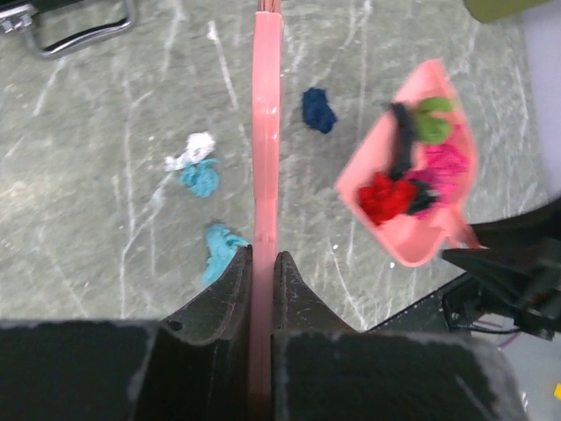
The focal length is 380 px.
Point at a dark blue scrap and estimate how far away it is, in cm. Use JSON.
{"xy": [319, 117], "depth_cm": 46.9}
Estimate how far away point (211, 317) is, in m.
0.083
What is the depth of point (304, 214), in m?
0.478
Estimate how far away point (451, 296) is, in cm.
60.6
